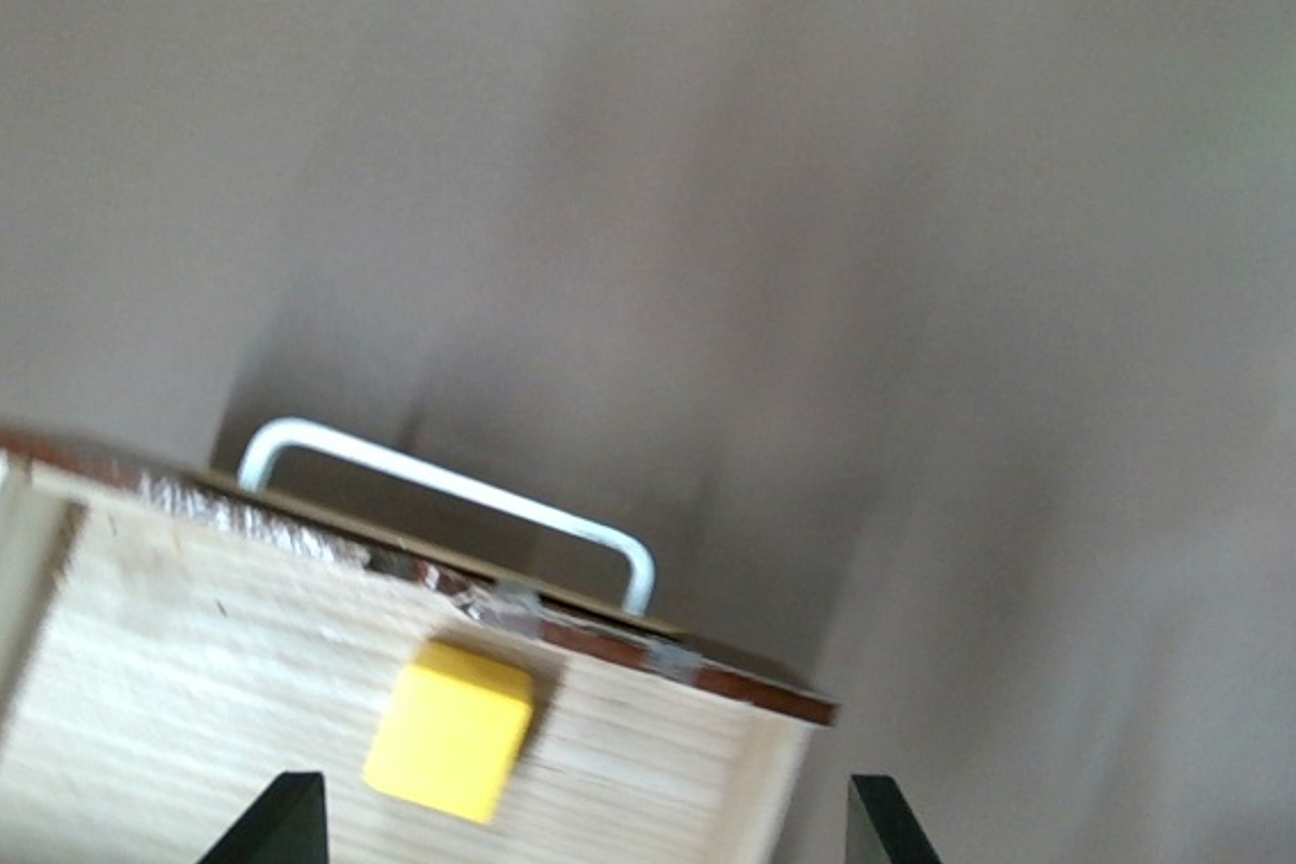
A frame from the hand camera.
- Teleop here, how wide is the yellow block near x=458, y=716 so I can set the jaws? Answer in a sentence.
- The yellow block near x=458, y=716 has a width of 5.3 cm.
